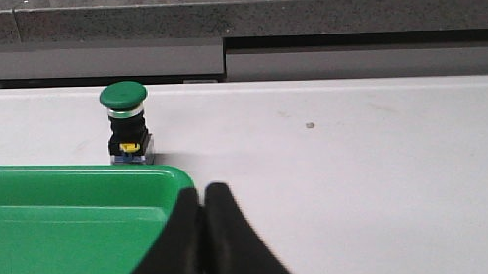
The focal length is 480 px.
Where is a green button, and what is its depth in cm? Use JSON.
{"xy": [121, 96], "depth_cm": 38.3}
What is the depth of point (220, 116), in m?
0.492
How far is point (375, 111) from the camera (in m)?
0.478
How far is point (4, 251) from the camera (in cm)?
34.9
